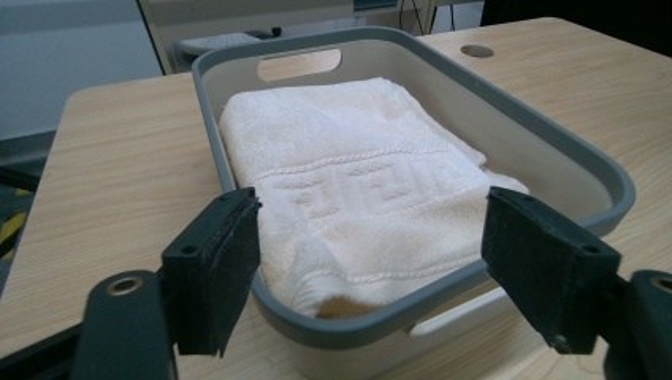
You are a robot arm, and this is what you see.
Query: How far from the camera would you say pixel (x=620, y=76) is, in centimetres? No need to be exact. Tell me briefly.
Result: From the lens, pixel (x=620, y=76) is about 46 centimetres away.
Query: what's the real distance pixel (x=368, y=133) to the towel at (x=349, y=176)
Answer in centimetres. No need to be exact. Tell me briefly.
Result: The segment joining pixel (x=368, y=133) and the towel at (x=349, y=176) has a length of 4 centimetres.
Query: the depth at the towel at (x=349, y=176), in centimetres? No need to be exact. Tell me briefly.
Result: The z-distance from the camera to the towel at (x=349, y=176) is 21 centimetres.
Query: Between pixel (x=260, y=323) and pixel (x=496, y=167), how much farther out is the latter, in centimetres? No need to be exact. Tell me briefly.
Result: The camera's distance to pixel (x=496, y=167) is greater than its distance to pixel (x=260, y=323) by 4 centimetres.
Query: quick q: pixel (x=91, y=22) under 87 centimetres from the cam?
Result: No.
